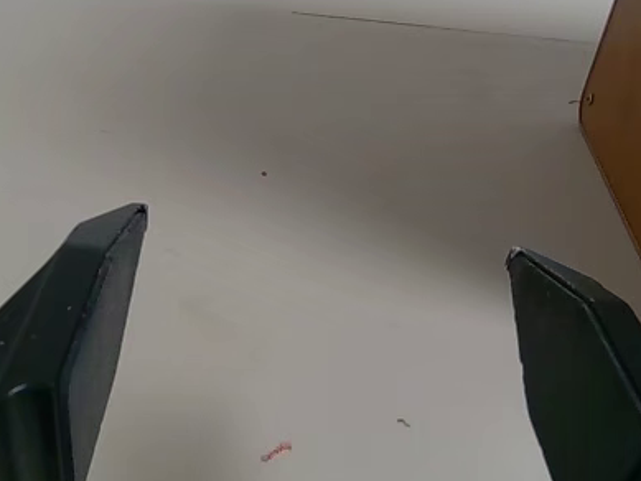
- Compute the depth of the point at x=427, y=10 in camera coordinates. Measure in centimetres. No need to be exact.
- Depth: 39 cm.
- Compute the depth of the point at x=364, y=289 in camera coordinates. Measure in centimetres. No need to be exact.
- Depth: 22 cm.
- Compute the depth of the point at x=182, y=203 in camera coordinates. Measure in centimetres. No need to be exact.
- Depth: 25 cm.
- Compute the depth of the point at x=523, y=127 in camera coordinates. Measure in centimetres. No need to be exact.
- Depth: 30 cm.
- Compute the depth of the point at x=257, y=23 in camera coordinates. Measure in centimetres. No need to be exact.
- Depth: 37 cm.
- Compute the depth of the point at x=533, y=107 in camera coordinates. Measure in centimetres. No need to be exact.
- Depth: 31 cm.
